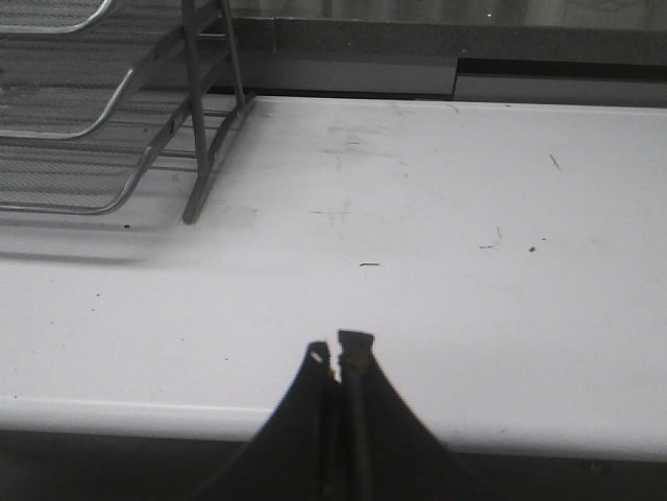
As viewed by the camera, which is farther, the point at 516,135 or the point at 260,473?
the point at 516,135

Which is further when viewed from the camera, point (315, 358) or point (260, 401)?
point (260, 401)

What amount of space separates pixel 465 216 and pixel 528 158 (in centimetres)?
14.7

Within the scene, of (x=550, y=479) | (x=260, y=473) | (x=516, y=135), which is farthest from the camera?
(x=516, y=135)

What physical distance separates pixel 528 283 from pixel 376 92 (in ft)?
1.226

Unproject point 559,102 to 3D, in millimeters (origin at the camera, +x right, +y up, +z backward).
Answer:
(291, 173, -659)

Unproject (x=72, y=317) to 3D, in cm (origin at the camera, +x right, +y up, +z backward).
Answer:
(-16.7, -5.1, -33.6)

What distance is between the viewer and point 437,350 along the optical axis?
0.318 metres

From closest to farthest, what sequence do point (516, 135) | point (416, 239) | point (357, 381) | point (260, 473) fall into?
point (260, 473)
point (357, 381)
point (416, 239)
point (516, 135)

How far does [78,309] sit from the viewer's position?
1.120ft

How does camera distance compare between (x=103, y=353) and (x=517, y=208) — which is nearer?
(x=103, y=353)

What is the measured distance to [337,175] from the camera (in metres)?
0.503

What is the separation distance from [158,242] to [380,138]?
28.1cm

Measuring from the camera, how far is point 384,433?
2.99 inches

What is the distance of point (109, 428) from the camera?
27.7cm

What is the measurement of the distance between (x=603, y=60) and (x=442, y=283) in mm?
416

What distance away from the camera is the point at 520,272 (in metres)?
0.382

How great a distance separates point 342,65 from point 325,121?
0.283 feet

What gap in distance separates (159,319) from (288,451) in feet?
0.935

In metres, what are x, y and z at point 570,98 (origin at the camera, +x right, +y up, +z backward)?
(0.303, 0.176, -0.654)

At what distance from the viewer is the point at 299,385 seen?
9.1 cm

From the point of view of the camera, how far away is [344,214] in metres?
0.446

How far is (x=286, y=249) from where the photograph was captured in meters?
0.401
